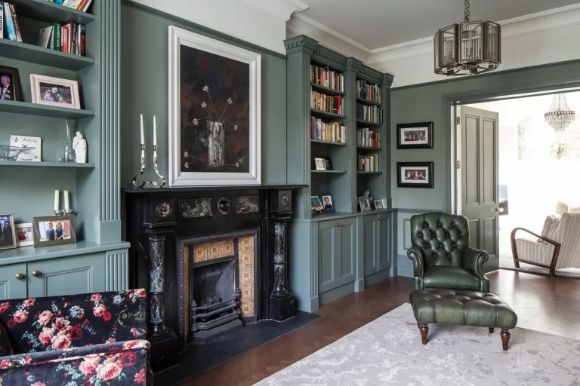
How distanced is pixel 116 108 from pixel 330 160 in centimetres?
297

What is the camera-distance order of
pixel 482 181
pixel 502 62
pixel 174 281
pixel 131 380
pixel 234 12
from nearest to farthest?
pixel 131 380 → pixel 174 281 → pixel 234 12 → pixel 502 62 → pixel 482 181

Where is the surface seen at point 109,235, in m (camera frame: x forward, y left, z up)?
(2.48, 1.15, -0.27)

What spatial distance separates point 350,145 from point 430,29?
5.78ft

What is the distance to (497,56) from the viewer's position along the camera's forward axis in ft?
9.71

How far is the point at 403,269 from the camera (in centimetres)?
560

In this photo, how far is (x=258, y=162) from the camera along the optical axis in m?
3.76

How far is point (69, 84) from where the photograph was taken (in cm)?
245

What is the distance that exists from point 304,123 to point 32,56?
2438 mm

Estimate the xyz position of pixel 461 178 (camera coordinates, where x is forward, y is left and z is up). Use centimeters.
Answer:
(537, -237, 20)

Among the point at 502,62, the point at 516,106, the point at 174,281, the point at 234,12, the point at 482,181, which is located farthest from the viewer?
the point at 516,106

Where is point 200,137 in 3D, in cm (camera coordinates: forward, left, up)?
(325, 75, 46)

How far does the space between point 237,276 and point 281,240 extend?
0.53 metres

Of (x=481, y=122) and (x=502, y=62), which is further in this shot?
(x=481, y=122)

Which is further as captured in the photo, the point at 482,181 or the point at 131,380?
the point at 482,181

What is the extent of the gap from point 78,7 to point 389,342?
3288mm

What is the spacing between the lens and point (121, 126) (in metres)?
2.80

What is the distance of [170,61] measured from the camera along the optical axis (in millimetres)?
3014

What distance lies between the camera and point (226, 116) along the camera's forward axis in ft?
11.4

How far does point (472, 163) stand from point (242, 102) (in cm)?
359

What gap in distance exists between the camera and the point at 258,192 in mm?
3674

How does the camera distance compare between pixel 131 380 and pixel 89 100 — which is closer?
pixel 131 380

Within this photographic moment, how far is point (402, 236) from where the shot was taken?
220 inches
